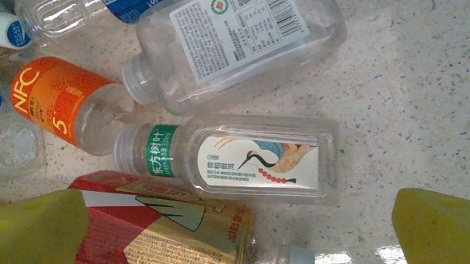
Where would you grab the orange-label bottle at (50, 90), its left or right side, to pull it out toward the nearest side edge of the image?
[1] left [2] right
-> [1] left
Tapping the orange NFC bottle at (71, 101) on its right edge sends it which way, toward the centre or away from the centre of the image?
[1] away from the centre [2] toward the centre
-> [1] away from the centre
Say someone nudges the orange-label bottle at (50, 90) straight away from the middle of the picture. Would it slide right or left?
[1] right [2] left
-> [2] left
